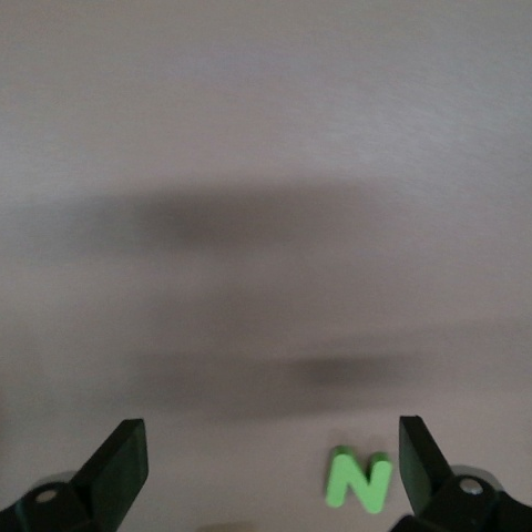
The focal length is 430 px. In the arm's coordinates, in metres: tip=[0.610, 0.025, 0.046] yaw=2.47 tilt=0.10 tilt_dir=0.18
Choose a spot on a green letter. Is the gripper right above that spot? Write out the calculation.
Green letter: at (369, 487)
Going straight down, the gripper lands at: (286, 366)
Gap right in the image ≈ 0.042 m
Gap up in the image ≈ -0.066 m
Image right, in the arm's axes = (cos(yaw), sin(yaw)) = (cos(2.47), sin(2.47)) = (-0.783, 0.622)
Image up, in the arm's axes = (-sin(yaw), cos(yaw)) = (-0.622, -0.783)
Move = gap right × image right + gap up × image up = 0.042 × (-0.783, 0.622) + (-0.066) × (-0.622, -0.783) = (0.008, 0.078) m
Target = tip + move = (0.610, 0.025) + (0.008, 0.078) = (0.618, 0.103) m
Length of the move = √(0.008² + 0.078²) = 0.078 m
Lined up (within 0.02 m)? 0.078 ≥ 0.02, so no
